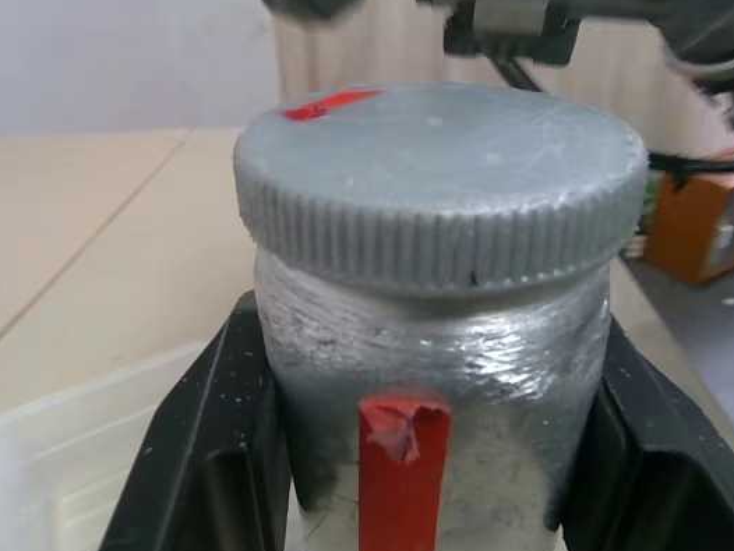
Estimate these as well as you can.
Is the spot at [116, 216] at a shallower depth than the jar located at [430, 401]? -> No
